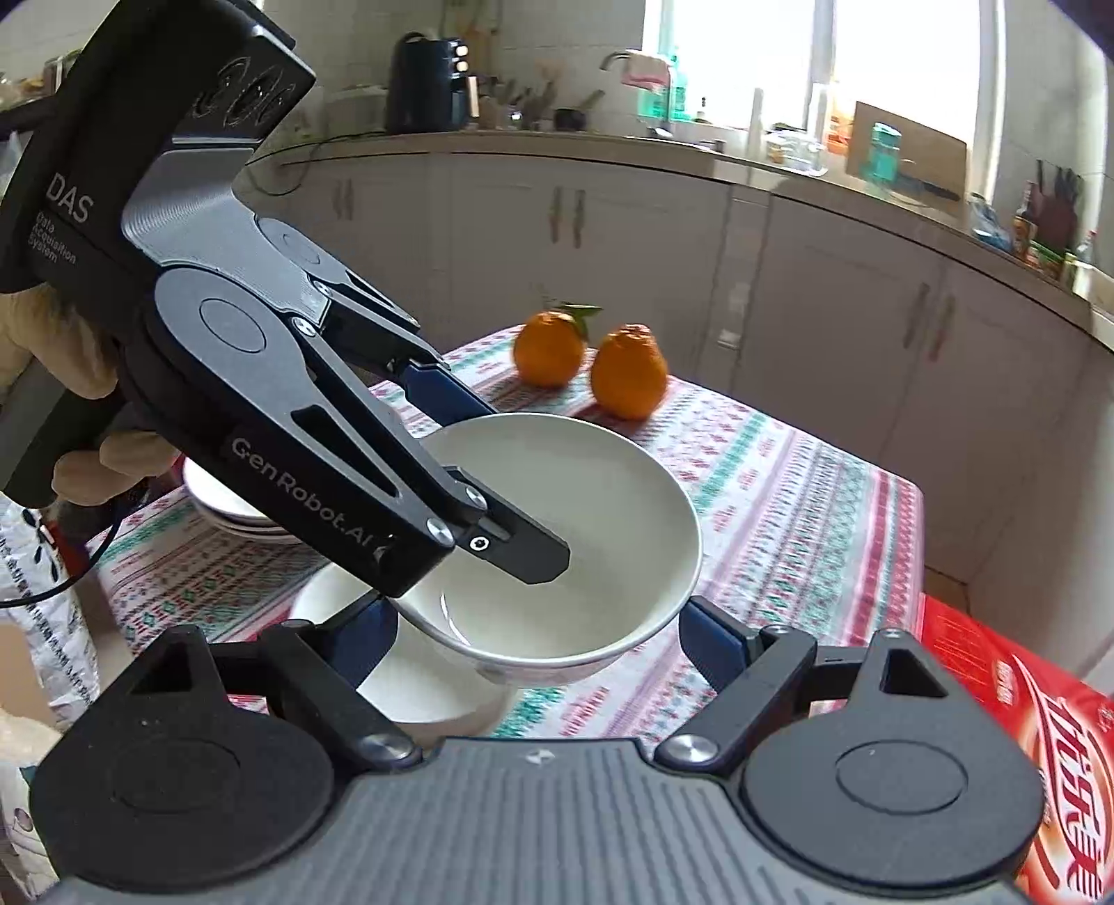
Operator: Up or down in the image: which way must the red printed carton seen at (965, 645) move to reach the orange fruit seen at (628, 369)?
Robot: up
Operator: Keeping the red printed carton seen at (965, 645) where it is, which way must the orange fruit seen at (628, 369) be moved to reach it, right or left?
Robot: right
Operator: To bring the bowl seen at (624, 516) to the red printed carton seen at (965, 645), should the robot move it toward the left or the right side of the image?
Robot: right
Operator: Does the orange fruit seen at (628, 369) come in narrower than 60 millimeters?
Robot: No
